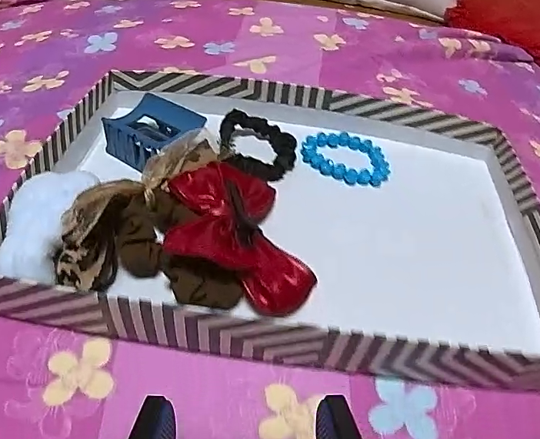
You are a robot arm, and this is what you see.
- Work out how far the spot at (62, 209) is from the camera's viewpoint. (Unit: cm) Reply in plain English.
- Looks like 23.1 cm.
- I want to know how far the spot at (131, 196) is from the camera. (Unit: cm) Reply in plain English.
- It's about 25.0 cm away.
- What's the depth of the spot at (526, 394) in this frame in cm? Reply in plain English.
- Around 22.1 cm.
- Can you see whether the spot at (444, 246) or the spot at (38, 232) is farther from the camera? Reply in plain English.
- The spot at (444, 246) is the more distant one.
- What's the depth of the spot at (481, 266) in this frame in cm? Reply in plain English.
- 29.0 cm from the camera.
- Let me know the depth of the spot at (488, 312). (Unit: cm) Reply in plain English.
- I'd estimate 26.2 cm.
